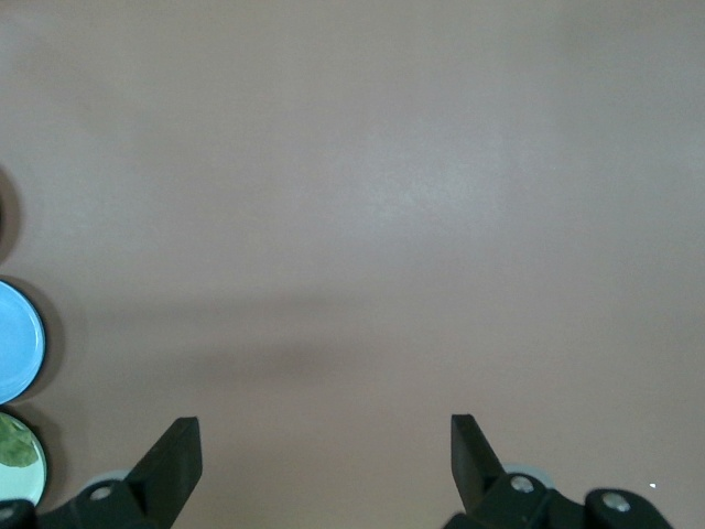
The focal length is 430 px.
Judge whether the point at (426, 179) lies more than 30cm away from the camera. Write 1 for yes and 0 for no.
1
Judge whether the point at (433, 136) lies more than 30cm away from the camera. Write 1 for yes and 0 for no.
1
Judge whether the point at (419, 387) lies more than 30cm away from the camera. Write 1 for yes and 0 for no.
1
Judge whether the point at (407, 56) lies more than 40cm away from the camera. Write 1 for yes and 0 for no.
1
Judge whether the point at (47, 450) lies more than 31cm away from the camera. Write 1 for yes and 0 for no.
1
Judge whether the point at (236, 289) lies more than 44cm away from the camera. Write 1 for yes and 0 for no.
1
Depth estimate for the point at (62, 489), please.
It's roughly 66.2cm from the lens.
